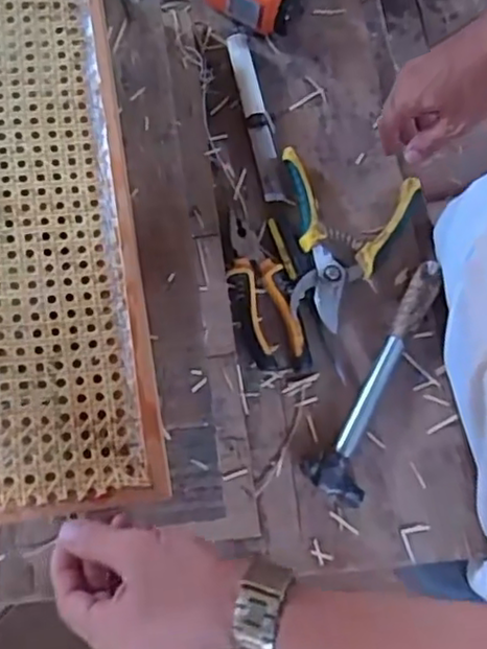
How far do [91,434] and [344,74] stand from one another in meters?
0.482

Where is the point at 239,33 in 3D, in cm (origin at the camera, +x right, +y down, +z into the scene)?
(-0.4, -31.5, 69.2)

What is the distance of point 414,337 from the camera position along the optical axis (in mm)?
663

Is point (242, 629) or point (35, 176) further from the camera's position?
point (35, 176)

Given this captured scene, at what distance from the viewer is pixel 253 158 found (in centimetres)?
67.4

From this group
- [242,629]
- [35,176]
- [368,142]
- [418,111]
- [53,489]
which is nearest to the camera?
[242,629]

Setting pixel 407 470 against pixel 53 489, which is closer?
pixel 53 489

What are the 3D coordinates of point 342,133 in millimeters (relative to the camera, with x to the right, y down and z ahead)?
(104, -205, 704)

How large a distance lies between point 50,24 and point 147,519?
431 millimetres

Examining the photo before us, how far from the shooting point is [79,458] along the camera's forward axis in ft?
1.601

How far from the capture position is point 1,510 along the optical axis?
462 mm

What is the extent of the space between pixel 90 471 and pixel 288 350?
0.228 metres

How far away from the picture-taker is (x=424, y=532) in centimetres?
62.5

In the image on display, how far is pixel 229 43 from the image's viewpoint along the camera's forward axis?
0.685 m

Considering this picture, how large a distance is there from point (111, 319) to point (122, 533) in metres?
0.163

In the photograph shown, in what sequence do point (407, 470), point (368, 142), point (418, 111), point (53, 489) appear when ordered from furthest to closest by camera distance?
point (368, 142), point (407, 470), point (418, 111), point (53, 489)

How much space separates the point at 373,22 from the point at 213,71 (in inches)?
8.23

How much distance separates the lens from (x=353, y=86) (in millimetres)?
723

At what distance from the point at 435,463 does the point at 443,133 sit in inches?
11.62

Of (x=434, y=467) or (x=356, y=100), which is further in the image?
(x=356, y=100)

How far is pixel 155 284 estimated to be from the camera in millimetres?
548

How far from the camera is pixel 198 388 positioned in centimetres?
54.8

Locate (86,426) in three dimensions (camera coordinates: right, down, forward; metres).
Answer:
(-0.119, 0.076, 0.498)
